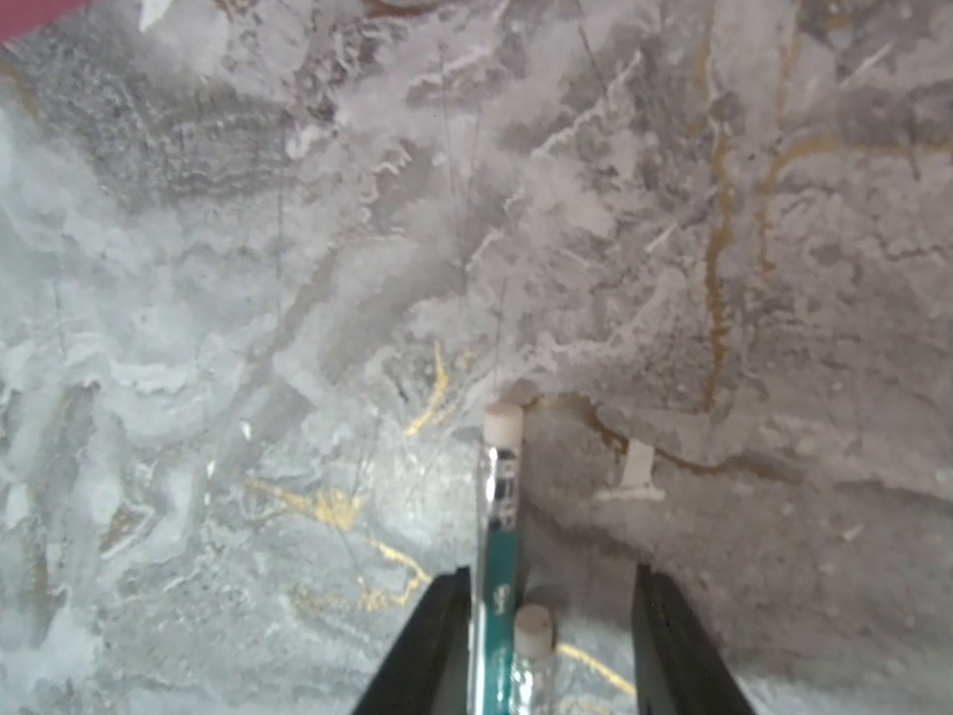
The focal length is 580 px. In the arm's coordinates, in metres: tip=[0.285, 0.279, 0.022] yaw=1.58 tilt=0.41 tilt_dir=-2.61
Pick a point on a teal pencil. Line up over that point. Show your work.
Teal pencil: at (500, 429)
Going straight down, the gripper lands at: (575, 560)
Error right in the picture ~ -0.013 m
Error up in the picture ~ 0.024 m
Picture right, in the arm's axes = (cos(yaw), sin(yaw)) = (cos(1.58), sin(1.58)) = (-0.009, 1.000)
Picture up, in the arm's axes = (-sin(yaw), cos(yaw)) = (-1.000, -0.009)
Move = error right * picture right + error up * picture up = -0.013 * (-0.009, 1.000) + 0.024 * (-1.000, -0.009) = (-0.024, -0.013) m
New position = tip + move = (0.285, 0.279) + (-0.024, -0.013) = (0.261, 0.266) m
Distance to move = sqrt((-0.024)**2 + (-0.013)**2) = 0.027 m
Lined up to begin with (within 0.02 m)? 0.027 >= 0.02, so no
